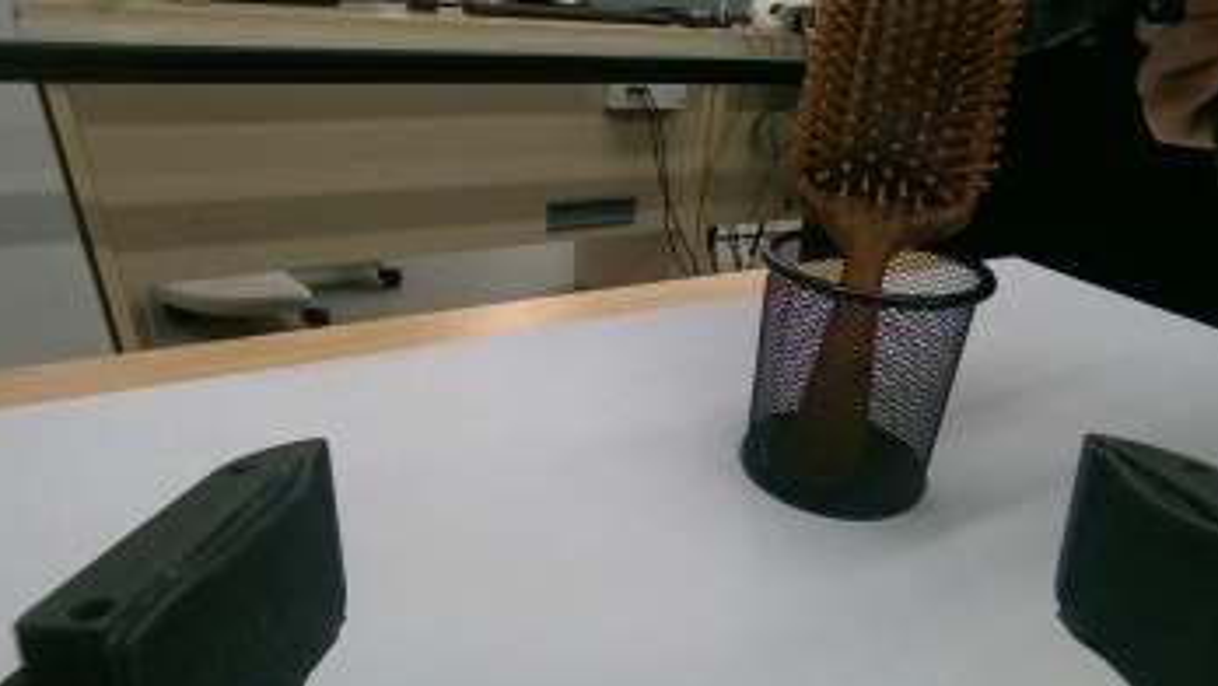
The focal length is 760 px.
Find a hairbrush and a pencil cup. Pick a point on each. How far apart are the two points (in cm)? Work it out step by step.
Hairbrush: at (911, 57), depth ≈ 29.9 cm
Pencil cup: at (859, 348), depth ≈ 27.9 cm
Difference across the image ≈ 12.0 cm
Depth difference = 29.9 − 27.9 = 2.0 cm
Straight-line distance = √(difference across the image² + depth difference²) = √(12.0² + 2.0²) = 12.2 cm
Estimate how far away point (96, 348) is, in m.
1.233
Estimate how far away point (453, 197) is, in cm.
144.8
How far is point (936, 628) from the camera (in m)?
0.260
